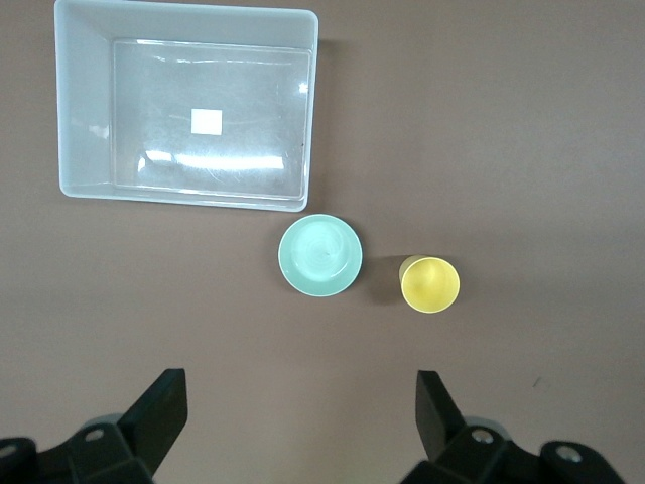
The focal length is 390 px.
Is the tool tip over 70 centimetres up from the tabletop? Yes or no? no
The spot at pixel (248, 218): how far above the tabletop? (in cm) 0.0
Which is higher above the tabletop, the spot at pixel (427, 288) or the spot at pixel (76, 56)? spot at pixel (76, 56)
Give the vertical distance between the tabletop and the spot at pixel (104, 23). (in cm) 5.0
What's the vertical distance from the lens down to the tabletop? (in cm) 58.9
